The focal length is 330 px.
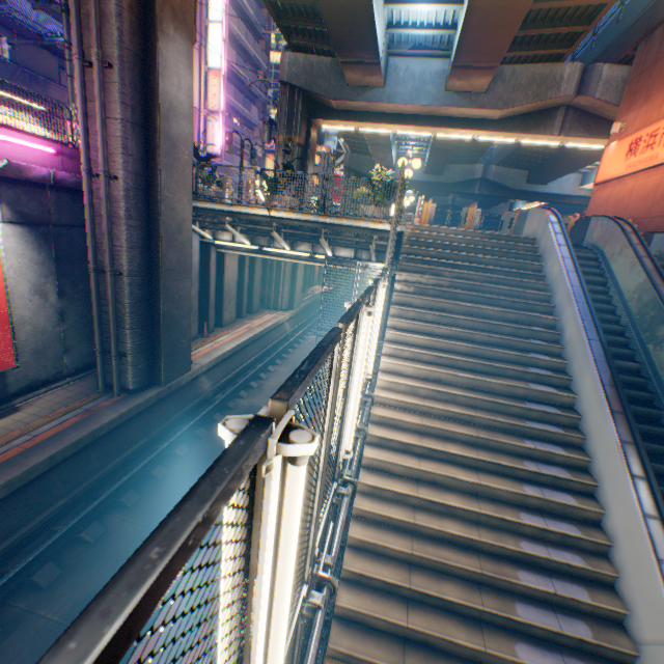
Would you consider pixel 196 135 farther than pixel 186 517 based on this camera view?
Yes

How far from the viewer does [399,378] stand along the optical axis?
282 inches

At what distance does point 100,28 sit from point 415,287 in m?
9.71

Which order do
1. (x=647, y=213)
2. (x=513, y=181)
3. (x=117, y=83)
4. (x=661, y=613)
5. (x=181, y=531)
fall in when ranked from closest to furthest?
1. (x=181, y=531)
2. (x=661, y=613)
3. (x=117, y=83)
4. (x=647, y=213)
5. (x=513, y=181)

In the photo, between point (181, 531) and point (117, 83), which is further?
point (117, 83)

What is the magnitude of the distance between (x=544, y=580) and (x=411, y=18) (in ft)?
68.0

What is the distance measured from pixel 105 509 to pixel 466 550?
25.8 feet

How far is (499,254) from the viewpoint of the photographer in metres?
9.89

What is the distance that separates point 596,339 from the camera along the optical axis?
270 inches

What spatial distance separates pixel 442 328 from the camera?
800 cm

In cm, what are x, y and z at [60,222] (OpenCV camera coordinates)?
(-781, -315, 956)

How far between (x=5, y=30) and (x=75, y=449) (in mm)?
21830

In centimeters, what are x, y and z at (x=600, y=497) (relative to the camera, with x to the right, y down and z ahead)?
(448, 277, 555)

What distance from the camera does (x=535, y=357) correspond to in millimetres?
7359

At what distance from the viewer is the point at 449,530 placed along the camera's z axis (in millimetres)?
5285

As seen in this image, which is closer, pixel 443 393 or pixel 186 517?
pixel 186 517

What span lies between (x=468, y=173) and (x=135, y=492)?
42.3m

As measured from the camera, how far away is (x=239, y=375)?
627 inches

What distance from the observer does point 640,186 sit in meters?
12.6

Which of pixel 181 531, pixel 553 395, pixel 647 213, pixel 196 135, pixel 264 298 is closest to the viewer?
pixel 181 531

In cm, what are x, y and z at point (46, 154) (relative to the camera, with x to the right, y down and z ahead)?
(-792, -493, 920)

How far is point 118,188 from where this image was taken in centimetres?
893

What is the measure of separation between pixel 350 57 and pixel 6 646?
867 inches
